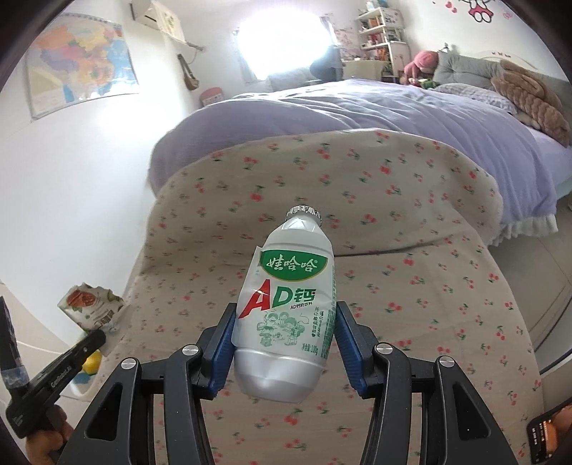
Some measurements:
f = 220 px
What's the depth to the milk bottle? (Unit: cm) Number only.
10.1
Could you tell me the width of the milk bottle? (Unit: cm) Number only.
5.1
